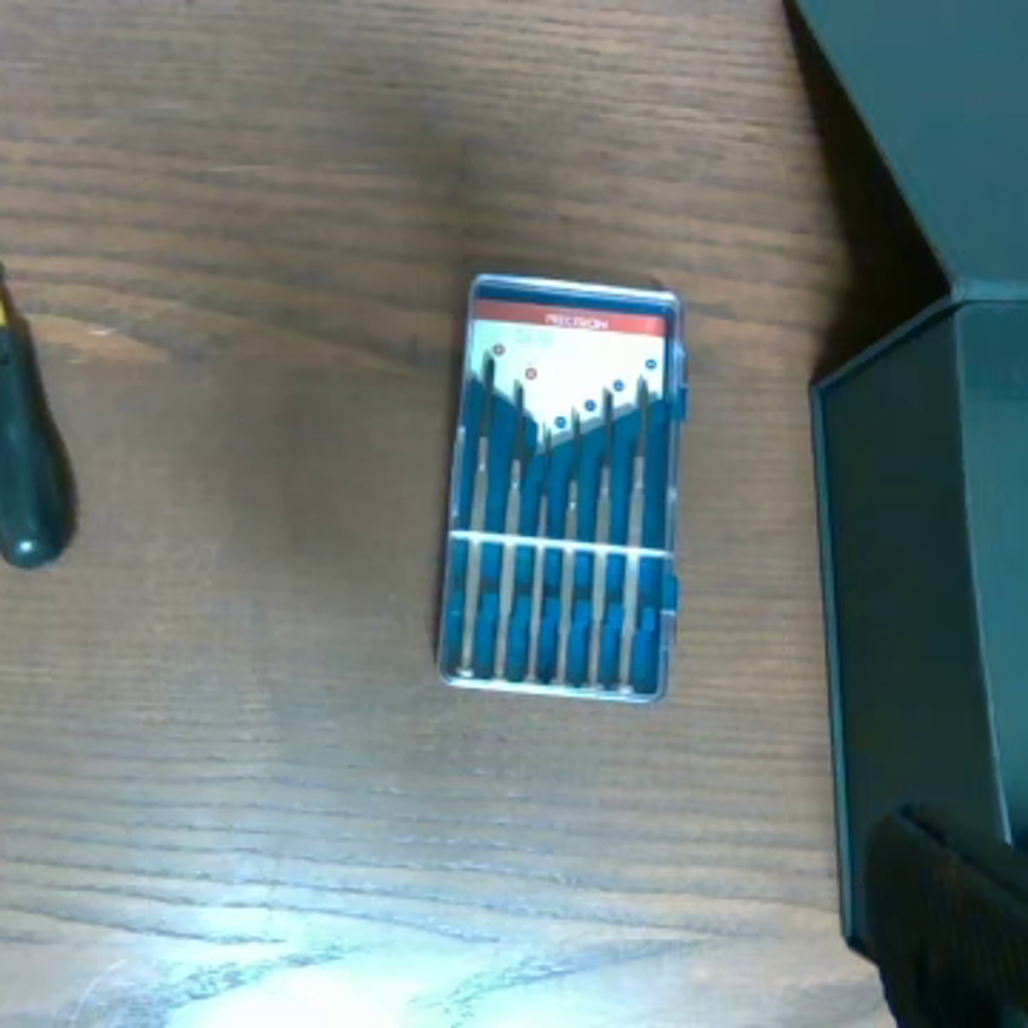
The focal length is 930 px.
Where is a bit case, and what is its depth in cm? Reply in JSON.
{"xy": [561, 546], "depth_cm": 29.1}
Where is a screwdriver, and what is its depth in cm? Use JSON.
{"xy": [27, 495], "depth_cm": 27.6}
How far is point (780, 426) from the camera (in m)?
0.31
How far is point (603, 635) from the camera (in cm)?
28.7
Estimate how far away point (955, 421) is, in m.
0.24
